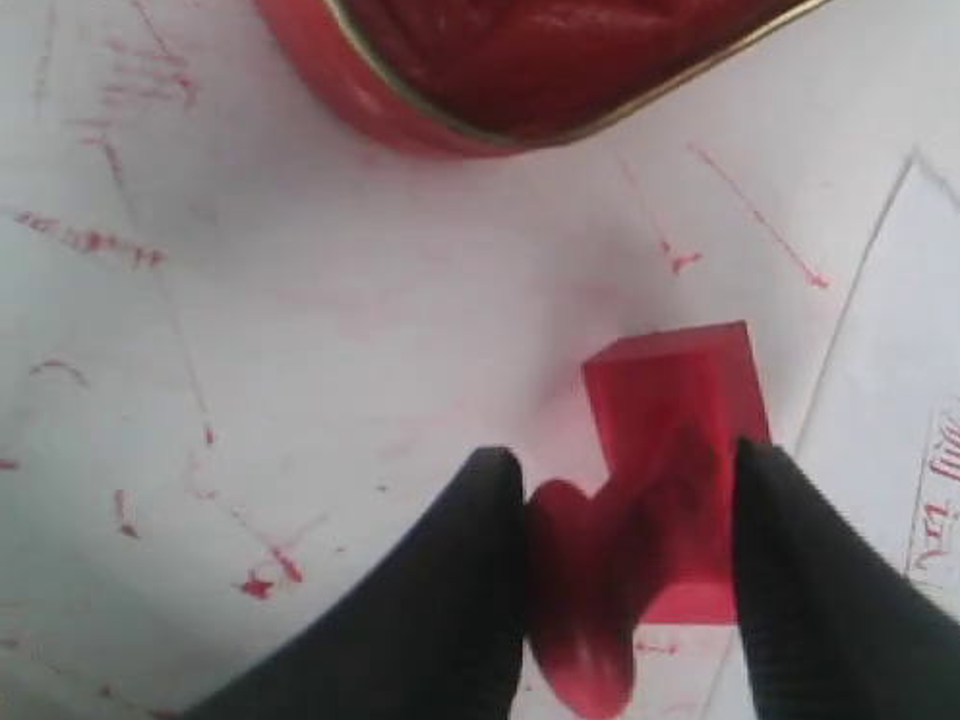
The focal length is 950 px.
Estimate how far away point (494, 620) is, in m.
0.095
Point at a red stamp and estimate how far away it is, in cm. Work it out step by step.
Position in the image: (951, 457)
Opposite edges: (932, 584), (959, 397)
Size in pixels = √((959 - 932)² + (584 - 397)²) = 189 px
Physical size ≈ 4.0 cm
Distance = focal length × physical size / size in pixels = 950 × 4.0 / 189 = 20.1 cm
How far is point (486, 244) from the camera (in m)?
0.143
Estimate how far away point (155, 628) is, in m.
0.114
